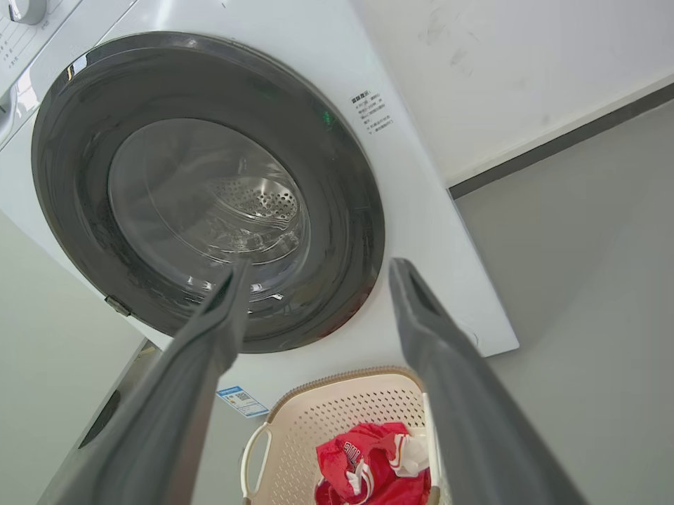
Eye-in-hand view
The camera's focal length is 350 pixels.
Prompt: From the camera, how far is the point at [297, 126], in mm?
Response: about 372 mm

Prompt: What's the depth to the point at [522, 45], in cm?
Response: about 84.9 cm

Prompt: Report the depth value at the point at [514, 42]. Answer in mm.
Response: about 846 mm

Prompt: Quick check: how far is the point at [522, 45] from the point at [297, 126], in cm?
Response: about 77.3 cm

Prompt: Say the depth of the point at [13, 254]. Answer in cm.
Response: about 107.3 cm

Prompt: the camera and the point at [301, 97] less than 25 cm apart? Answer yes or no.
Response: no

